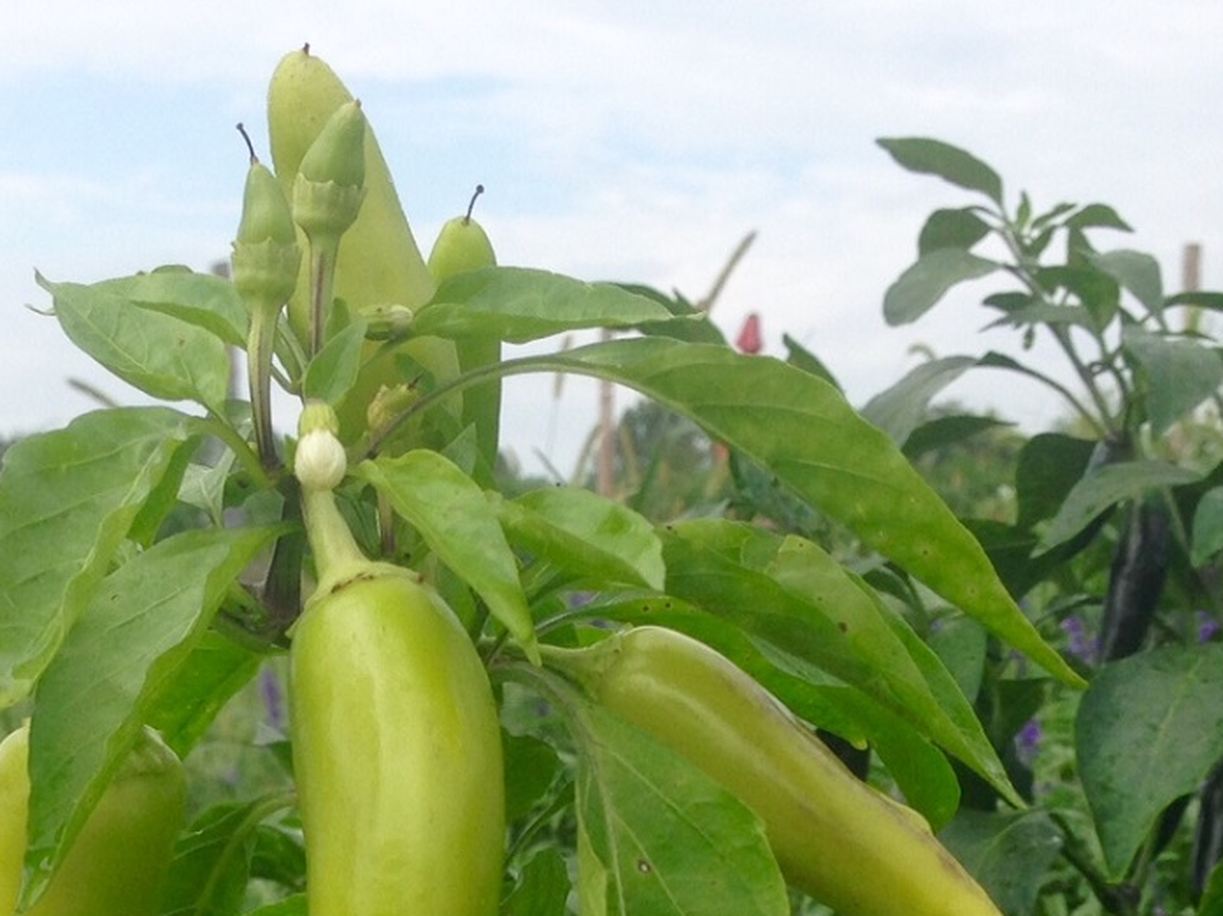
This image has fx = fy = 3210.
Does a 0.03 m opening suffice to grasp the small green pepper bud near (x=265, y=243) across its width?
yes
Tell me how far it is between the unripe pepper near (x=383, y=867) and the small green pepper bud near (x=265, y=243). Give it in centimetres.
Just about 14.7 cm.
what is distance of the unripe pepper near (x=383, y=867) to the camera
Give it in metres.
Roughly 0.564 m.
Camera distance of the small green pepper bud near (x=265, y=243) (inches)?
I'd say 25.2 in.
